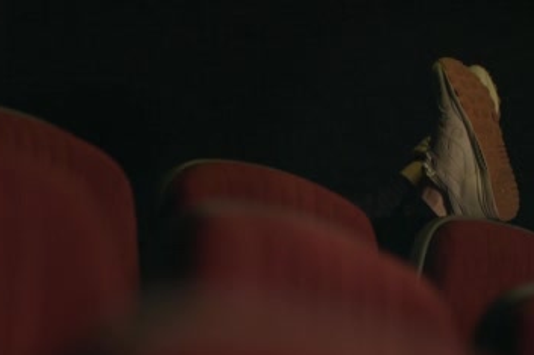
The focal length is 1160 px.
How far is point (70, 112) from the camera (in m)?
2.070
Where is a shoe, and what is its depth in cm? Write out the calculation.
Location: (471, 145)
Edge pixels: (454, 59), (486, 218)
Apparent size = √((486 − 454)² + (218 − 59)²) = 162 px
Physical size ≈ 26.7 cm
Distance from the camera = focal length × physical size ÷ apparent size = 1160 × 26.7 ÷ 162 = 191.2 cm
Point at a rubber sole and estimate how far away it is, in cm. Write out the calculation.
Location: (484, 136)
Edge pixels: (456, 59), (513, 218)
Apparent size = √((513 − 456)² + (218 − 59)²) = 169 px
Physical size ≈ 28.3 cm
Distance from the camera = focal length × physical size ÷ apparent size = 1160 × 28.3 ÷ 169 = 194.2 cm
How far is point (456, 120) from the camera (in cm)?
189.5
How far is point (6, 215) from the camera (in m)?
0.887
